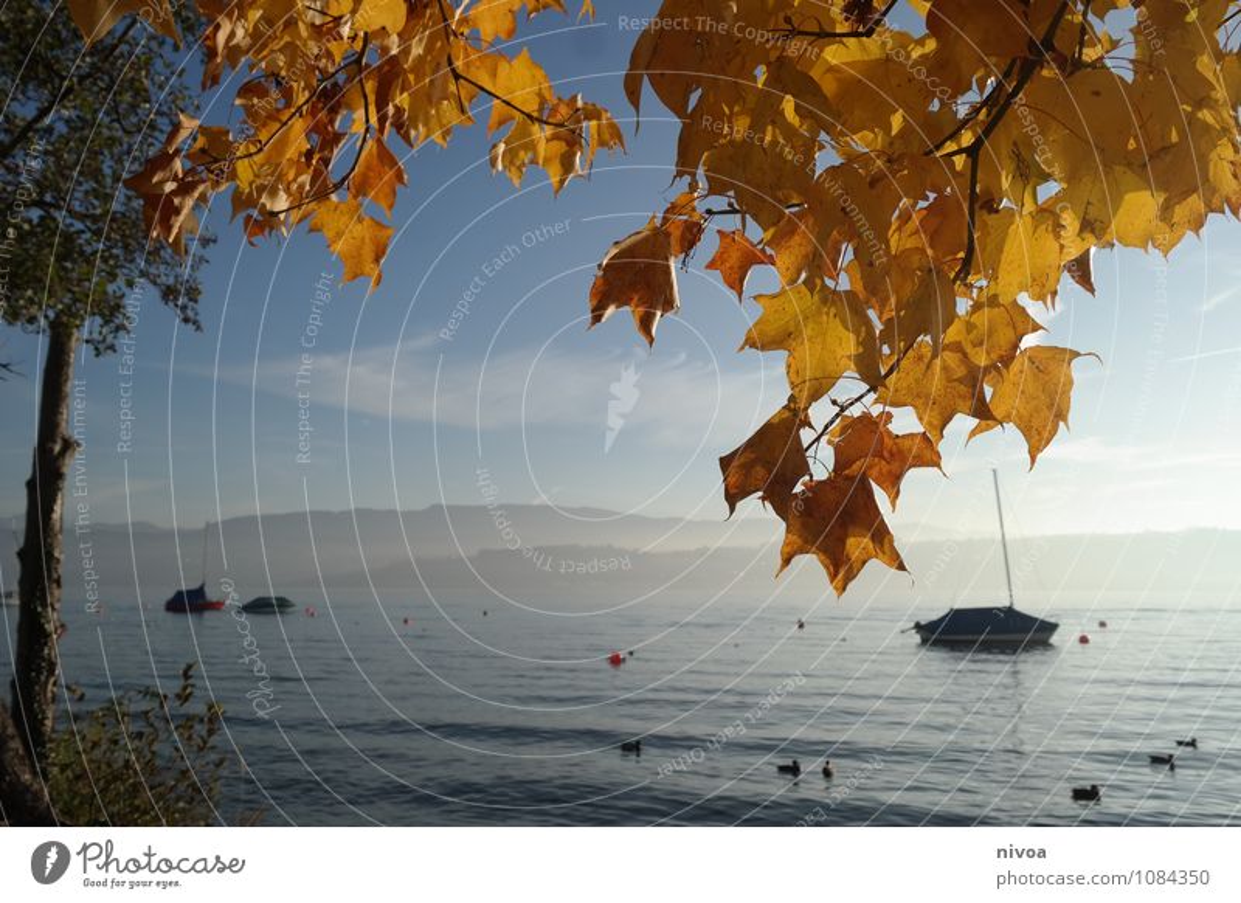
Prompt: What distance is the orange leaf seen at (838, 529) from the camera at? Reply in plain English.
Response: The depth is 93.0 cm.

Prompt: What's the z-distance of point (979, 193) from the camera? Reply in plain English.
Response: Looks like 93.5 cm.

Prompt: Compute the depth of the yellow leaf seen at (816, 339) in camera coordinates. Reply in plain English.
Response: 93.4 cm, roughly.

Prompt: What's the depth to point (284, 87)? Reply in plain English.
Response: I'd say 109.7 cm.

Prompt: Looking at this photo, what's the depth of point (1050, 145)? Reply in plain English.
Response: Roughly 90.7 cm from the viewpoint.

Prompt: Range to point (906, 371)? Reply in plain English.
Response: Roughly 94.6 cm from the viewpoint.

